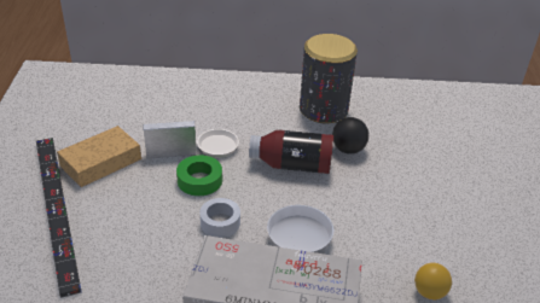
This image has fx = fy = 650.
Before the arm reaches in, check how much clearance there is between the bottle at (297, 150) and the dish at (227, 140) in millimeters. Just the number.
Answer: 22
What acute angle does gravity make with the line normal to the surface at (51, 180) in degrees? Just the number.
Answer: 0
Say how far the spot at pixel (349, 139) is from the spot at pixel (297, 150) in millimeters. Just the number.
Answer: 79
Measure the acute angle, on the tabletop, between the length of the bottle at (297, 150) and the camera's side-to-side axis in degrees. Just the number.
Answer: 6
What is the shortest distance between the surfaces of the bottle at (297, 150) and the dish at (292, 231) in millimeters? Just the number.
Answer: 69
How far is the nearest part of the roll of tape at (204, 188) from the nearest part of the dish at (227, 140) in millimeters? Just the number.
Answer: 17
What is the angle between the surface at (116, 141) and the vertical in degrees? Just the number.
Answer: 90
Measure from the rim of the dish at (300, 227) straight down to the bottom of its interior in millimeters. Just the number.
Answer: 14
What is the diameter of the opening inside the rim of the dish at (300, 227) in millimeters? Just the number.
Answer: 75
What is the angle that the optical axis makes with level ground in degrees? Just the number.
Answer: 39
